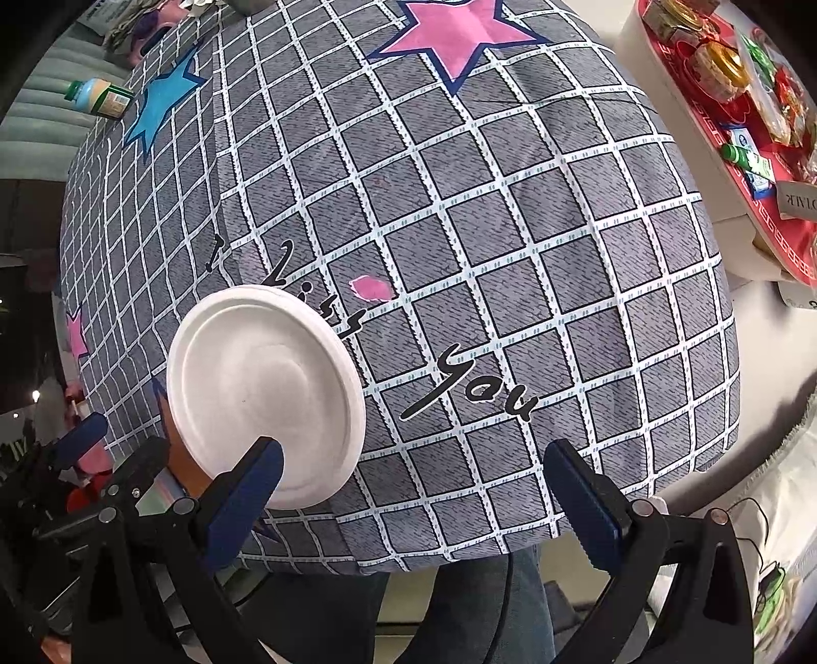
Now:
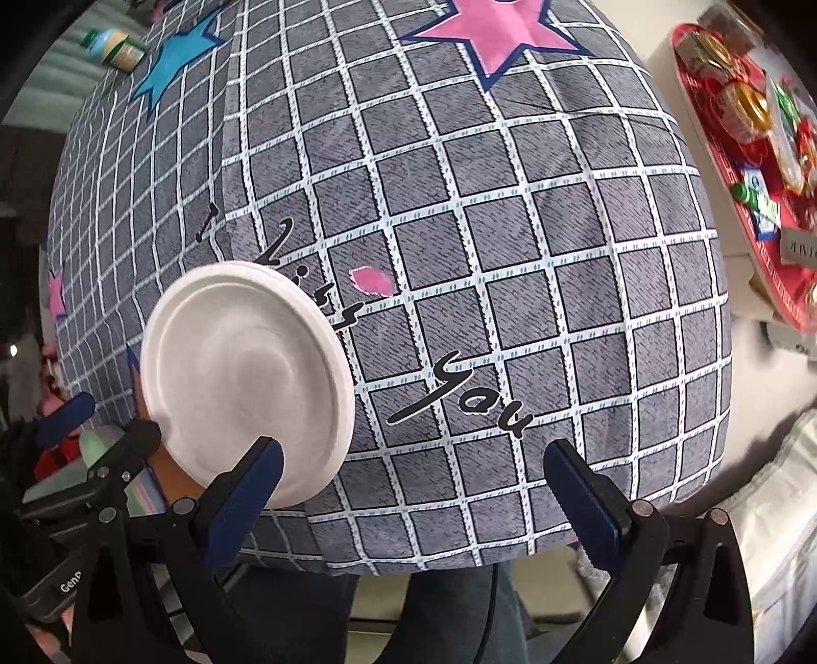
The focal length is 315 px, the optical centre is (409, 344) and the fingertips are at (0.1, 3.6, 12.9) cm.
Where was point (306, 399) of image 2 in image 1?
[321, 404]
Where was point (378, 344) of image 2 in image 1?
[383, 346]
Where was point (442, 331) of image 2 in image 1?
[441, 327]
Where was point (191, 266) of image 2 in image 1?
[204, 294]
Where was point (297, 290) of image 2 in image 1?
[303, 305]
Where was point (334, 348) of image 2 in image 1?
[340, 354]
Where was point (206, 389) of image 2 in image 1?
[230, 406]
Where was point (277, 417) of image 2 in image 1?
[296, 424]
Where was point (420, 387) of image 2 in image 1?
[427, 382]
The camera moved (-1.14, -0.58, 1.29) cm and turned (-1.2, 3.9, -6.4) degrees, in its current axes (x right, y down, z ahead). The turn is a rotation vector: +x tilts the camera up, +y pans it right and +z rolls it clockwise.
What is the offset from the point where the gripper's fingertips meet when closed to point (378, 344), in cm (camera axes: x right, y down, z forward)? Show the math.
Same point in image 1: (383, 346)
Lens distortion: small
Without the rotation = (383, 346) rotated by (1.2, -3.9, 6.4) degrees = (362, 335)
Parallax in x = 362 − 378 = -16 px
Pixels from centre = 362 − 409 = -47 px
Depth = (focal length × move right − pixels from centre × move ahead) / parallax = (315 × (-1.14) − (-47) × 1.29) / (-16) = (-359.1 − (-60.63)) / (-16) = -298.47 / (-16) = 18.7 cm
Right of the camera = (x − centre x) × depth / focal length = (378 − 409) × 18.7 / 315 = -1.8 cm
Down from the camera = (y − centre y) × depth / focal length = (344 − 344) × 18.7 / 315 = 0.0 cm
From the fingertips = (right, down, depth) − fingertips = (-1.8, 0.0, 18.7) − (0.1, 3.6, 12.9) = (-1.9, -3.6, 5.8) cm
Would closing now pinch that exact spot? no
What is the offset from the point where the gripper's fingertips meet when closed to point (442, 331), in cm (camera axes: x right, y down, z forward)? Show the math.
Same point in image 1: (441, 327)
Lens distortion: small
Without the rotation = (441, 327) rotated by (1.2, -3.9, 6.4) degrees = (422, 323)
Parallax in x = 422 − 442 = -20 px
Pixels from centre = 422 − 409 = 13 px
Depth = (focal length × move right − pixels from centre × move ahead) / parallax = (315 × (-1.14) − 13 × 1.29) / (-20) = (-359.1 − 16.77) / (-20) = -375.87 / (-20) = 18.8 cm
Right of the camera = (x − centre x) × depth / focal length = (442 − 409) × 18.8 / 315 = 2.0 cm
Down from the camera = (y − centre y) × depth / focal length = (331 − 344) × 18.8 / 315 = -0.8 cm
From the fingertips = (right, down, depth) − fingertips = (2.0, -0.8, 18.8) − (0.1, 3.6, 12.9) = (1.9, -4.4, 5.9) cm
Would closing now pinch that exact spot? no
